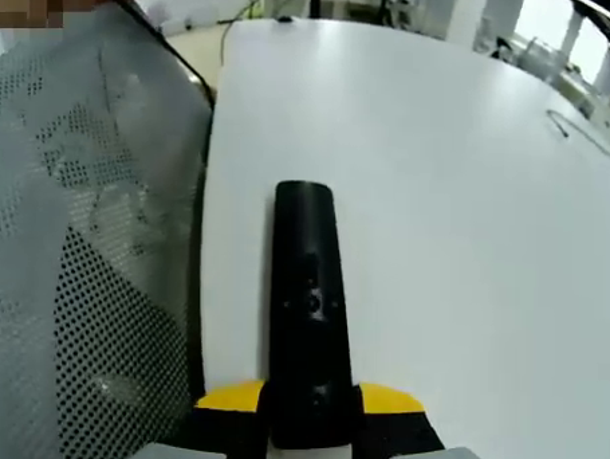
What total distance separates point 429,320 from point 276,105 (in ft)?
0.78

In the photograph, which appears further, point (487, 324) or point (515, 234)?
point (515, 234)

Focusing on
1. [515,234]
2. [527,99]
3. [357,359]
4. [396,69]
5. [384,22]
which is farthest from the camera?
[384,22]

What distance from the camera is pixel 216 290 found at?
14.7cm

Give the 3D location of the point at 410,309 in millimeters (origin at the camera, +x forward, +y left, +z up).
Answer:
(147, -60, -44)

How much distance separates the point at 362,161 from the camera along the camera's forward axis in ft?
0.72

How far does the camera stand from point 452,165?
0.23 meters

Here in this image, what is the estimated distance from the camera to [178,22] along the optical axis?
2.59m

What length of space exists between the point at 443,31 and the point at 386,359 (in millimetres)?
4766

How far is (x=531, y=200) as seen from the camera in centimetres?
21.8

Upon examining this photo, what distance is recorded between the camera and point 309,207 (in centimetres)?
15.1

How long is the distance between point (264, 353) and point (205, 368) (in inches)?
1.21

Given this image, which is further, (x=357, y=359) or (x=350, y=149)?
(x=350, y=149)

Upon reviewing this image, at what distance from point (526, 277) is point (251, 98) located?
0.996ft

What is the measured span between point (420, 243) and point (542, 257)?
0.410 ft

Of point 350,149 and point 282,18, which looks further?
point 282,18

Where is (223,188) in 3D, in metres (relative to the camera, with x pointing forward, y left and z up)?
(0.193, 0.057, 0.029)

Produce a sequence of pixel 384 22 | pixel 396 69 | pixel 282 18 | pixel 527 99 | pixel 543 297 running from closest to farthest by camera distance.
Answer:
pixel 543 297 < pixel 396 69 < pixel 527 99 < pixel 282 18 < pixel 384 22

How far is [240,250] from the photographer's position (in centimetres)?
16.4

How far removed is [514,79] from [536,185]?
22.01 inches

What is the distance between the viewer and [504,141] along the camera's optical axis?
0.28 m

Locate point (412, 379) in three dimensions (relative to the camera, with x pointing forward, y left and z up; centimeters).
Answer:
(12.3, -5.5, -7.6)

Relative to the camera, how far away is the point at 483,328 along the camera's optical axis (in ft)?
0.46
